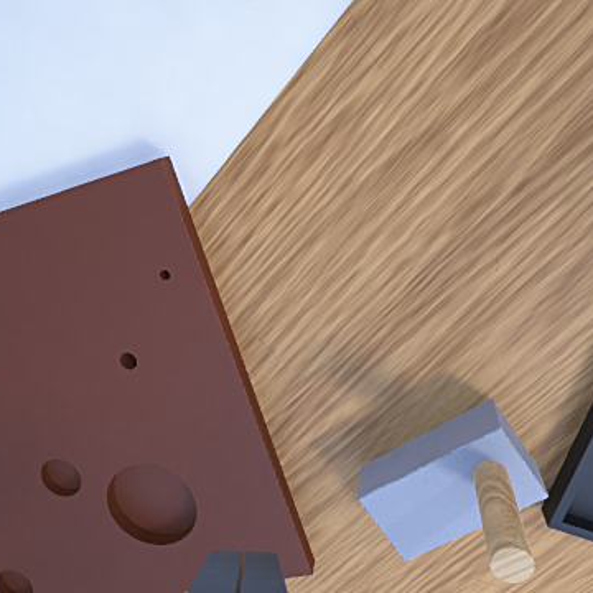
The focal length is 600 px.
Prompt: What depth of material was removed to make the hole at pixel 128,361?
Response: approximately 0.8 cm

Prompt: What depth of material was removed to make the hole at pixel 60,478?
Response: approximately 0.6 cm

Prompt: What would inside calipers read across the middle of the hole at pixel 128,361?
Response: approximately 0.8 cm

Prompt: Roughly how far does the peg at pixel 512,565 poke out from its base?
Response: approximately 4.8 cm

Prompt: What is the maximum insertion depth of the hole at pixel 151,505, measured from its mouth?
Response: approximately 0.8 cm

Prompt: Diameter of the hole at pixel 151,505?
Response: approximately 4.5 cm

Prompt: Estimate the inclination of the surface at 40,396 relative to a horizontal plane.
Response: approximately 0 degrees

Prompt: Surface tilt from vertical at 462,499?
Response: approximately 90 degrees

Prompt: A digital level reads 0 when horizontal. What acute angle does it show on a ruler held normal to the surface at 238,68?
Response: approximately 90 degrees

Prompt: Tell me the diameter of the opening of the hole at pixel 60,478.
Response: approximately 2.1 cm

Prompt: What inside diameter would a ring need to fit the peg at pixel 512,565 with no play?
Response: approximately 1.3 cm

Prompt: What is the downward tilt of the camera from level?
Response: approximately 70 degrees

